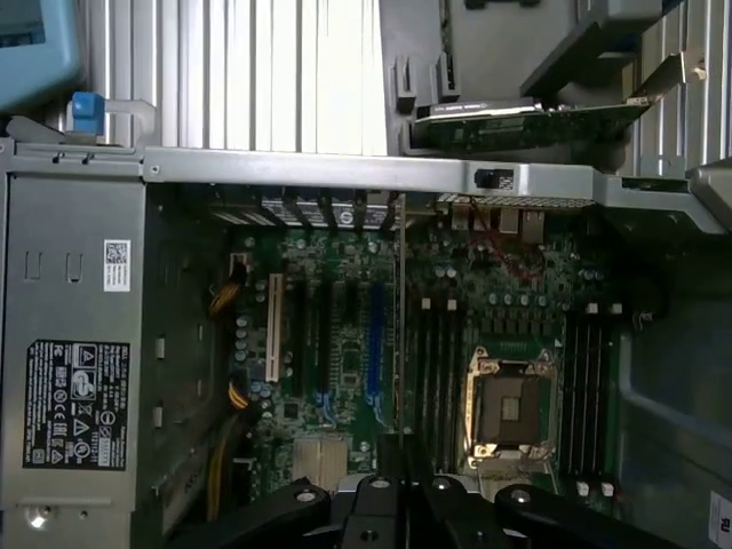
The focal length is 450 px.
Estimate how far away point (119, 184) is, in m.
0.223
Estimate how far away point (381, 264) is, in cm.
37.6
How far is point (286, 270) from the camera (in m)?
0.373
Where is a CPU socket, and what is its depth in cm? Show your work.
Pixel: (509, 394)
Edge pixels: (510, 360), (510, 459)
Size in pixels = 459 − 360 = 99 px
Real size ≈ 8.2 cm
Distance from the camera = focal length × real size / size in pixels = 450 × 8.2 / 99 = 37.3 cm
